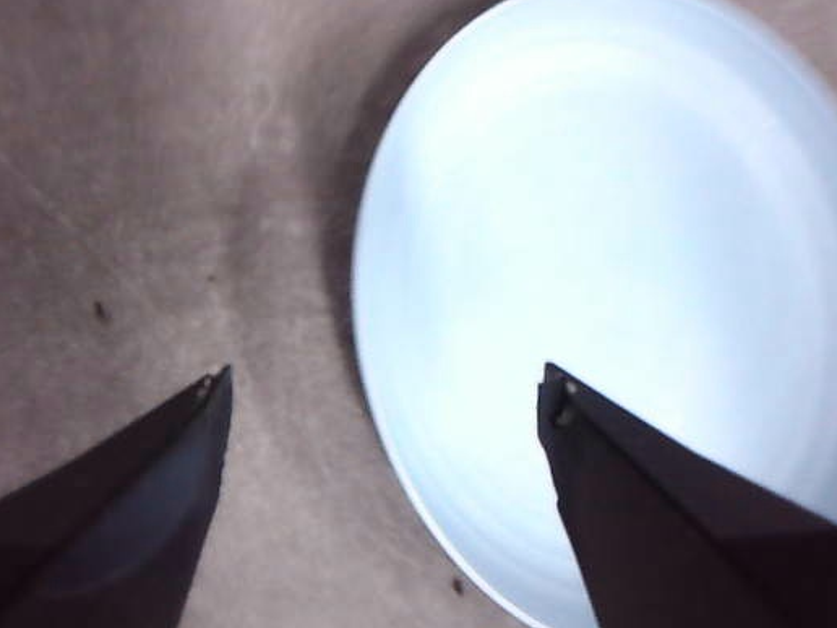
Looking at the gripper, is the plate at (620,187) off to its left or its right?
Right
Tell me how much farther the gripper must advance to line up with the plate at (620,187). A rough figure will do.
12 centimeters
